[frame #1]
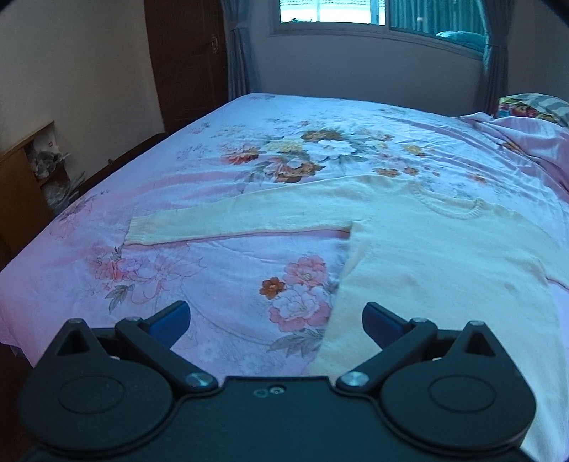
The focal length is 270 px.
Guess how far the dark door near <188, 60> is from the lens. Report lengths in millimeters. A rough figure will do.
Approx. 1870mm
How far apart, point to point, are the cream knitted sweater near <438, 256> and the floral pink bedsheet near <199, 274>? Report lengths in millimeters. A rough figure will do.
Approx. 345mm
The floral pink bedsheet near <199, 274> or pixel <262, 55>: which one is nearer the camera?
The floral pink bedsheet near <199, 274>
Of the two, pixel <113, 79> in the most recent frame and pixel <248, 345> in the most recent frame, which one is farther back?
Pixel <113, 79> in the most recent frame
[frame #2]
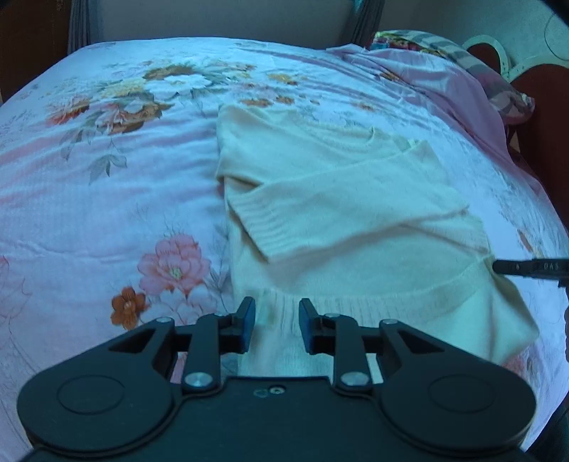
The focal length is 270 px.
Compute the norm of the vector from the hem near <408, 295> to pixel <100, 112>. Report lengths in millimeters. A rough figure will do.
Approx. 510mm
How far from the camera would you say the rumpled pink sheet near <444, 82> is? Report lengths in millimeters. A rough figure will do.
Approx. 640mm
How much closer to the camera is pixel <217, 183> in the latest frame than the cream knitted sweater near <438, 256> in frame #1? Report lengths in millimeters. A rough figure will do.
66mm
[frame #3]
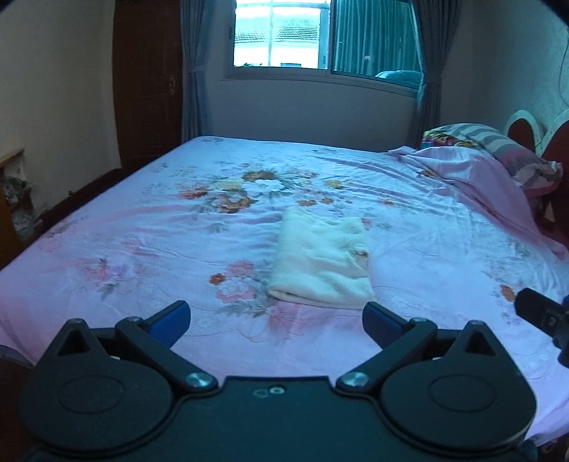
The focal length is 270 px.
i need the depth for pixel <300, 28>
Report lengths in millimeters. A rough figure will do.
Approx. 1713mm
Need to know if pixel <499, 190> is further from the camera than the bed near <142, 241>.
Yes
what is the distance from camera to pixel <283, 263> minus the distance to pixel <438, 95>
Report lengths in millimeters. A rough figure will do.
Approx. -1129mm
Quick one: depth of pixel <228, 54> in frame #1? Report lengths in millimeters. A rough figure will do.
Approx. 1659mm
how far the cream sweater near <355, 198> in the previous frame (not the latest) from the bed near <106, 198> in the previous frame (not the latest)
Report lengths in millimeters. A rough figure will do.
Approx. 272mm
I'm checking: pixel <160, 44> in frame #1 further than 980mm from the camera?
Yes
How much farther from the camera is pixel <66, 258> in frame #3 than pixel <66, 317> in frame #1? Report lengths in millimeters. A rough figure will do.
199mm
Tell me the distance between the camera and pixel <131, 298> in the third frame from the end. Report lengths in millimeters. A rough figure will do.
Approx. 328mm
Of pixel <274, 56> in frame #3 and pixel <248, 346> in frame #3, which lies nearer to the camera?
Pixel <248, 346> in frame #3
